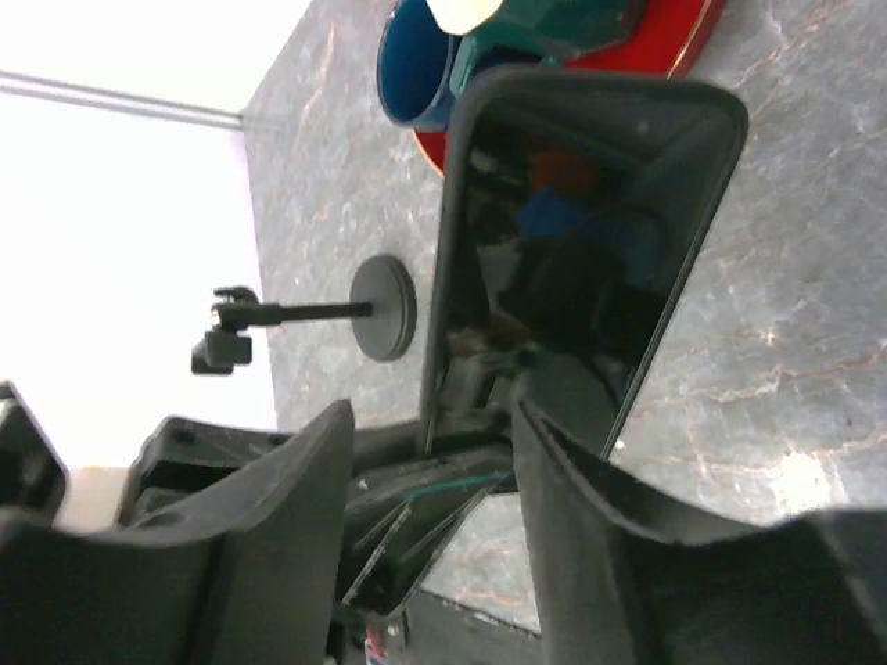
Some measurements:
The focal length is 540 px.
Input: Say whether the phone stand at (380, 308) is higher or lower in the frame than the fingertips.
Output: higher
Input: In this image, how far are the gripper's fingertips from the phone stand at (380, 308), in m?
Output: approx. 0.409 m
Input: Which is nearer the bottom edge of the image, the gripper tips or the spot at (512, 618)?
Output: the spot at (512, 618)
